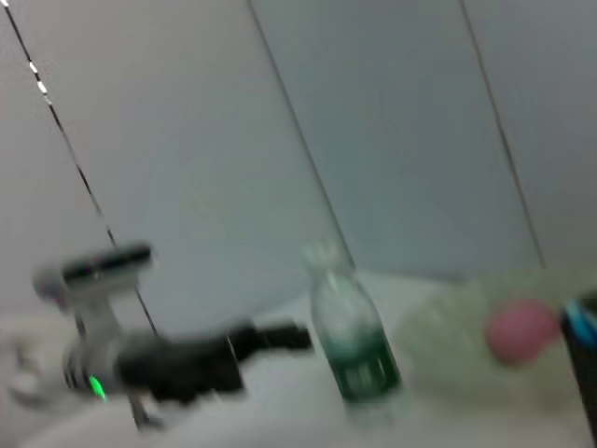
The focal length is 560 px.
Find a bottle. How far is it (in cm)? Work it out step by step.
Pixel: (347, 321)
Edges: (321, 343), (381, 321)
Size in the image = √((381 − 321)² + (343 − 321)²) = 64 px
True size ≈ 5.8 cm
Depth = focal length × true size ÷ size in the image = 560 × 5.8 ÷ 64 = 50.8 cm
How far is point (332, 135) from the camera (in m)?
0.91
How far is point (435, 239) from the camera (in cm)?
79.8
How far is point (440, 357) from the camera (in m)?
0.57
